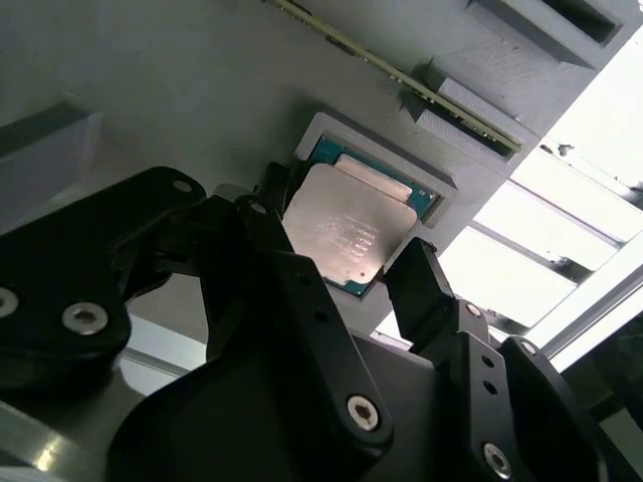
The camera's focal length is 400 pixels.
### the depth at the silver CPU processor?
Approx. 13.9 centimetres.

